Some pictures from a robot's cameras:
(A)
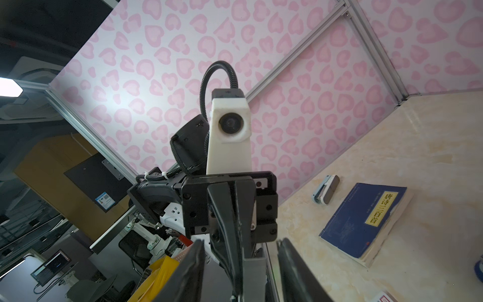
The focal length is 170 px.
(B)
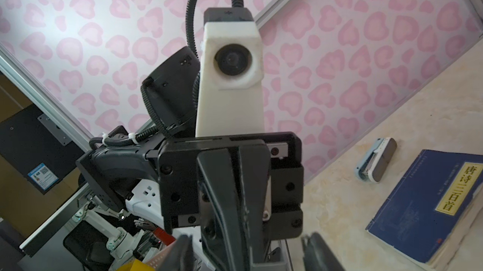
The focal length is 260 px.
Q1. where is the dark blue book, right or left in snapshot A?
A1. right

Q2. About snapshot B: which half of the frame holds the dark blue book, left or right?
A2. right

